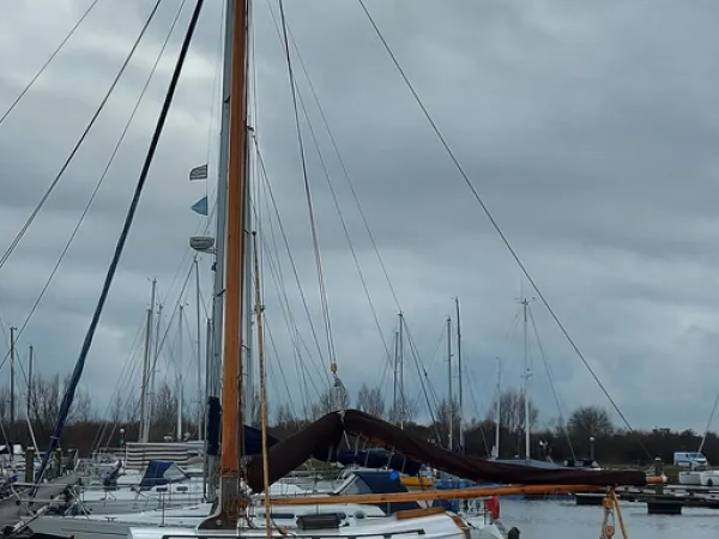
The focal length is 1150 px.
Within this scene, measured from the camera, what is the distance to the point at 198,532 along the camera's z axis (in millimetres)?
22650

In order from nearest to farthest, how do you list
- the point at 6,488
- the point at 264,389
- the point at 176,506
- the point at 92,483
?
the point at 264,389
the point at 6,488
the point at 176,506
the point at 92,483

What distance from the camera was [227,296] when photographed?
23.6 m

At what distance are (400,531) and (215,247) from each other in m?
12.1

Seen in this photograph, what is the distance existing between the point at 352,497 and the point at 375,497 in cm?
89

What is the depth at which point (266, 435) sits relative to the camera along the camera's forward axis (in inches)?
920

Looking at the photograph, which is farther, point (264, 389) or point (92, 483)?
point (92, 483)

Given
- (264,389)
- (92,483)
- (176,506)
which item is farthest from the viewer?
(92,483)

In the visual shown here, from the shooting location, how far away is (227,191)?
30.6 metres

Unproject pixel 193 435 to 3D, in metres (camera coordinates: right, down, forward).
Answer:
(-10.63, 10.62, 73.60)

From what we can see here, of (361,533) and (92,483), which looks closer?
(361,533)

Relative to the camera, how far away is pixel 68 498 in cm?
4202

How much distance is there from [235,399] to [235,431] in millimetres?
712

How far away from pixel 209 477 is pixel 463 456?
360 inches

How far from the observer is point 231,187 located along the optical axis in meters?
23.6

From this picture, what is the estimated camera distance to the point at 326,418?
2343cm

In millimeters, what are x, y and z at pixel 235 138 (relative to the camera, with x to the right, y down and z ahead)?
(-2601, -2745, 24082)

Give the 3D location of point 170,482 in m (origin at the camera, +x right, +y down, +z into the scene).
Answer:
(-6.94, 7.82, 42.28)

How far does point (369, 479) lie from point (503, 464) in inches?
678

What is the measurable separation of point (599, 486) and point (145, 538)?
9.68 m

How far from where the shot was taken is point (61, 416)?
24.7 m

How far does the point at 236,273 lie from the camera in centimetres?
2383
